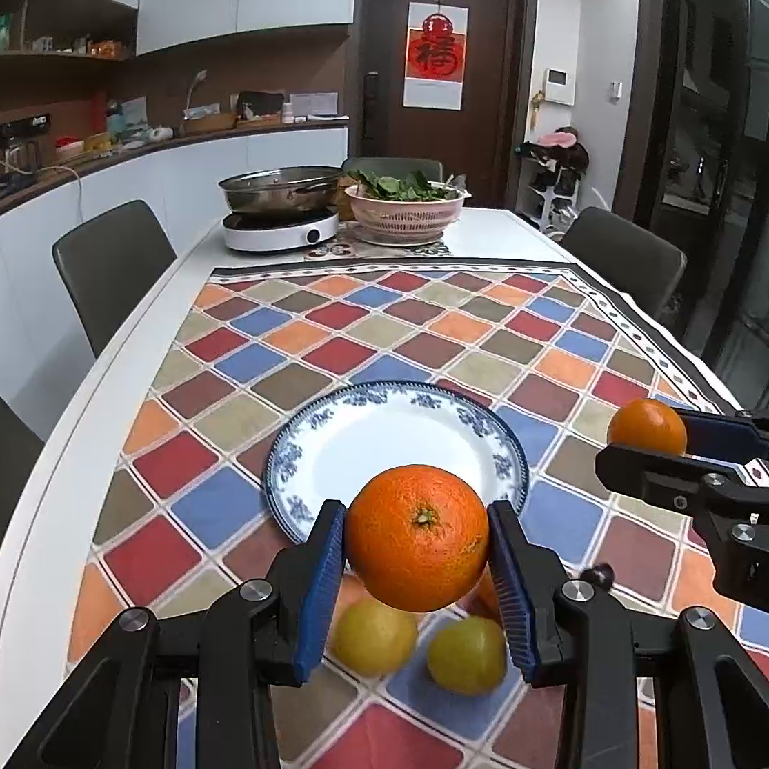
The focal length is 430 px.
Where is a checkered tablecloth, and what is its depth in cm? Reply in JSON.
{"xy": [352, 336], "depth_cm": 52.8}
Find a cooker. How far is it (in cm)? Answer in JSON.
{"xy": [280, 212], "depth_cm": 72.5}
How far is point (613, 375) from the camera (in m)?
0.50
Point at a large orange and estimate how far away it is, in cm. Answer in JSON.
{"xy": [418, 537], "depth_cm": 9.6}
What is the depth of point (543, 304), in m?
0.64
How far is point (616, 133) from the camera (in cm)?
155.9
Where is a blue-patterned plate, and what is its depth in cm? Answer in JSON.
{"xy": [297, 463], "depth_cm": 34.5}
